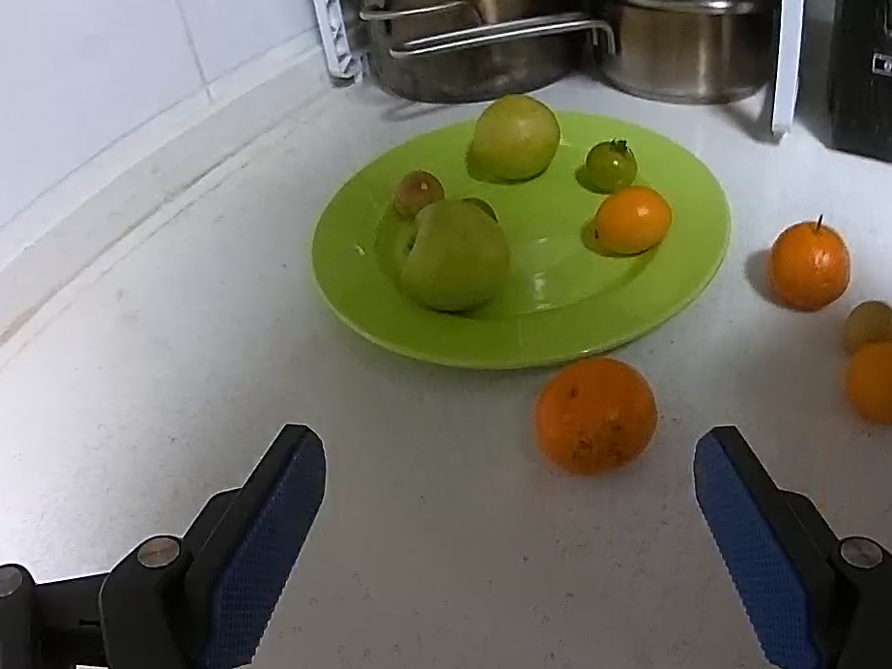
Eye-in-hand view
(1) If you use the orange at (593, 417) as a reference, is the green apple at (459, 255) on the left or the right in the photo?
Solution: Left.
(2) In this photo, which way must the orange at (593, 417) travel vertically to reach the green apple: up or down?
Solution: Up.
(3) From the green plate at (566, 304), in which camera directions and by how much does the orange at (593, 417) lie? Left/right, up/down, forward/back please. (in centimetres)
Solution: 0.1 centimeters right; 3.4 centimeters down; 8.1 centimeters back.
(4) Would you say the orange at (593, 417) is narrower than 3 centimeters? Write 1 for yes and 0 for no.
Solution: 0
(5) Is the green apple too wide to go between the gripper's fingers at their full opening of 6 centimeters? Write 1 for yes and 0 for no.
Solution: 0
